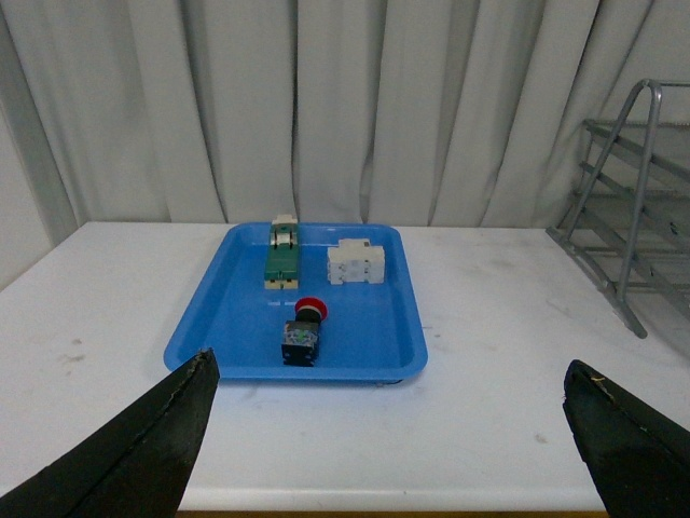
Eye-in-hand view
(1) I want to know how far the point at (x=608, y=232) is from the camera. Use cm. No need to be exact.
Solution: Close to 61 centimetres.
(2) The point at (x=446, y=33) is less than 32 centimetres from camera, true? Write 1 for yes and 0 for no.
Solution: 0
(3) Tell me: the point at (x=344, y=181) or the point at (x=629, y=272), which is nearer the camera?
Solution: the point at (x=629, y=272)
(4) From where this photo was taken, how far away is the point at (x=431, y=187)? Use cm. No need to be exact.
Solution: Roughly 71 centimetres from the viewpoint.
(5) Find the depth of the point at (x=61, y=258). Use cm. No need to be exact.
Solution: Approximately 63 centimetres.
